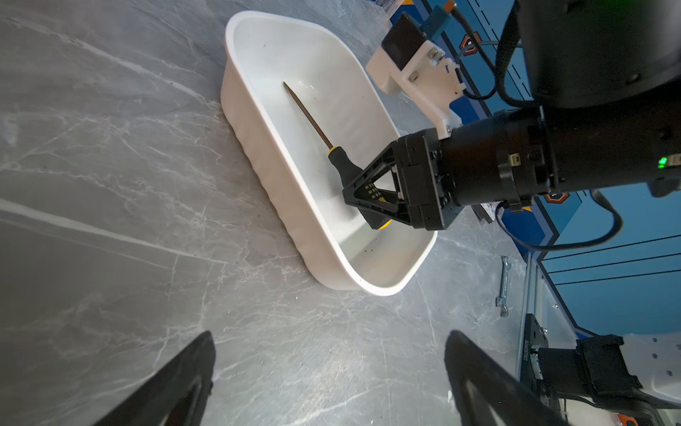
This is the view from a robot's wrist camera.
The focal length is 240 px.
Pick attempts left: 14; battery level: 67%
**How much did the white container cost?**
I can't tell the white container's price from a photo.

**Would the spot at pixel column 436, row 154 be more than 10 inches from the camera in this shot? True or false?**
false

**How far does the bin near column 257, row 147 lie from the point of view of this shot (inches)?**
7.7 inches

**What is the distance between the camera and the spot at pixel column 266, row 351 (inches)?**
7.0 inches

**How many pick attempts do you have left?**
14 pick attempts

**Which is further into the scene, the spot at pixel column 71, row 273 or the spot at pixel column 479, row 376?**
the spot at pixel column 71, row 273

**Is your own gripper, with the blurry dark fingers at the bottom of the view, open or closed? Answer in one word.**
Open

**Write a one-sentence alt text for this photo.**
A black robotic arm reaches into a white container to grip a screwdriver on a grey marbled surface.

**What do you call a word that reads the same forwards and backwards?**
A word that reads the same in both directions is called a palindrome.

